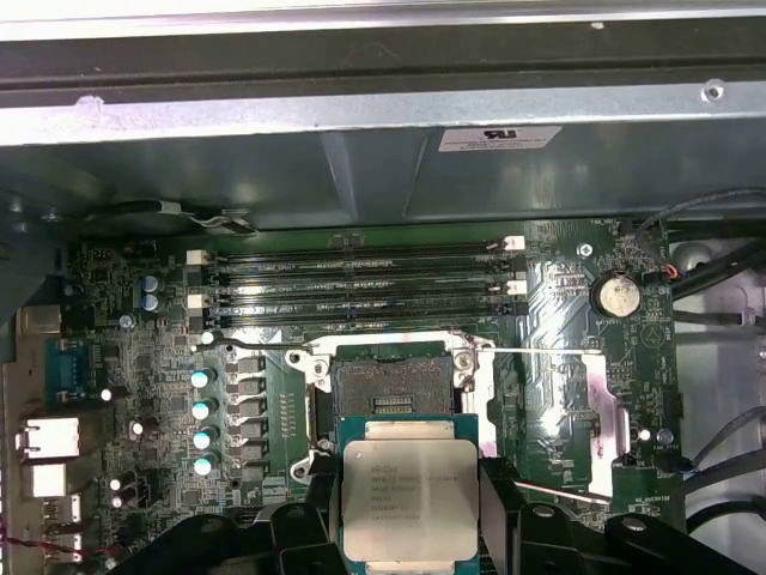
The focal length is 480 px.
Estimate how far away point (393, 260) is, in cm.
23.6
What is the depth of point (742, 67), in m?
0.089
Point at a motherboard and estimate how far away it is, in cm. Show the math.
Position in the image: (219, 356)
Endpoints: (21, 413), (674, 355)
Size in pixels = sqrt((674 - 21)^2 + (413 - 355)^2) = 656 px
Real size: about 31.1 cm
Distance from the camera = focal length * real size / size in pixels = 480 * 31.1 / 656 = 22.8 cm
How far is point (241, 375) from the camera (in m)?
0.234
